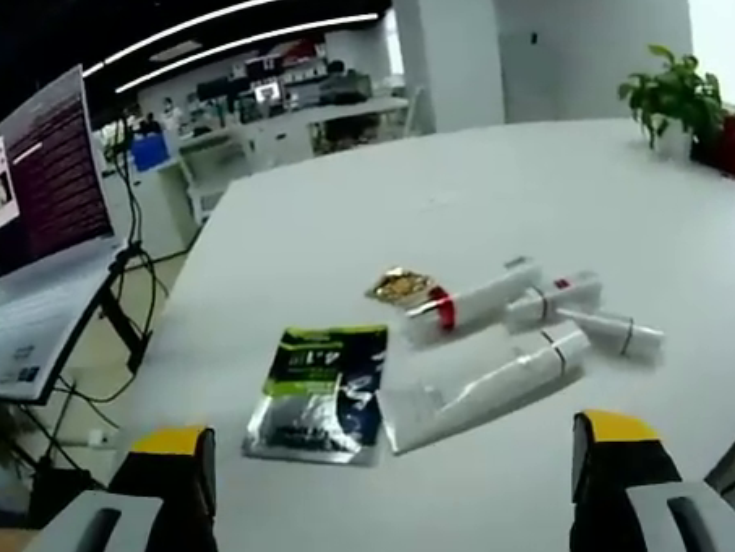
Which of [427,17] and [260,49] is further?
[260,49]

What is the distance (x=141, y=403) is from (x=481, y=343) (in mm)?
382

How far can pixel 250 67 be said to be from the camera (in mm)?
4227

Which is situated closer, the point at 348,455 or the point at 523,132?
the point at 348,455

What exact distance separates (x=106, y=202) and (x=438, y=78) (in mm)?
2827

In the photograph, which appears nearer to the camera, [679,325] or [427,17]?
[679,325]

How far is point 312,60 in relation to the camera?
4.597 m

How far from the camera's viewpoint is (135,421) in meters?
0.296

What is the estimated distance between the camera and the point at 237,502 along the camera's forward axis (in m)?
0.218

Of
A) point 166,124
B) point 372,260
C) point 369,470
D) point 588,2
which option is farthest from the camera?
point 166,124

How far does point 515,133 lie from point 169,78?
5.697 meters

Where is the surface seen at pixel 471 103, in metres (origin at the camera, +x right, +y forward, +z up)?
(0.899, 2.666, 1.519)

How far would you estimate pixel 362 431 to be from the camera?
26.3 cm

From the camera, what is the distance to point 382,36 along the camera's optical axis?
4771mm

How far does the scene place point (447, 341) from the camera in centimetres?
33.2

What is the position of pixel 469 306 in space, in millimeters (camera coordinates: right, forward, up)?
(101, 331, -30)

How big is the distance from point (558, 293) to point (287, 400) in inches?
11.20

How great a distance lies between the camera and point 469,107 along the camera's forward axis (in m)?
2.687

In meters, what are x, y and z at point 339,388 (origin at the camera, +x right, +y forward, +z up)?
(-0.026, 0.303, -0.103)

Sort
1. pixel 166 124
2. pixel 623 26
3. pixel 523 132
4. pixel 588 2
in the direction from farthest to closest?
pixel 166 124 > pixel 588 2 > pixel 623 26 > pixel 523 132

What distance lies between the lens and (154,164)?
2145 millimetres

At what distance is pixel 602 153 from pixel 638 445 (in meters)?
0.983

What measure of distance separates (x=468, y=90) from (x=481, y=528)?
3.116 meters
